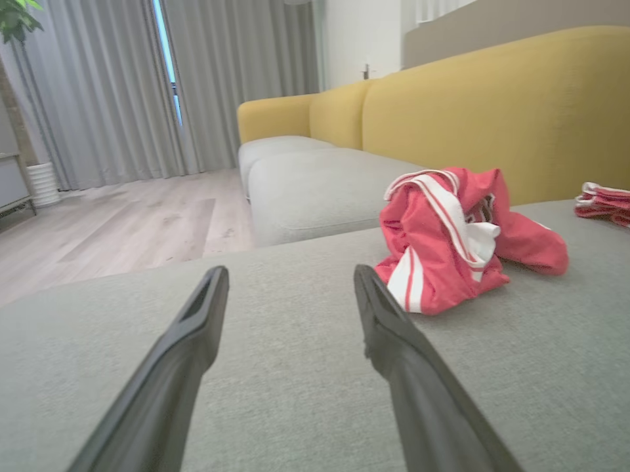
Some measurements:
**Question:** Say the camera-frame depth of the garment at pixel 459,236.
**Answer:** 0.284m

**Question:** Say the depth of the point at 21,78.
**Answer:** 2.809m

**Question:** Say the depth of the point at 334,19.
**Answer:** 2.688m

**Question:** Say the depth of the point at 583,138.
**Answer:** 0.679m

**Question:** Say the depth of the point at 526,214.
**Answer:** 0.511m

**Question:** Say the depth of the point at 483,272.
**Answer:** 0.298m

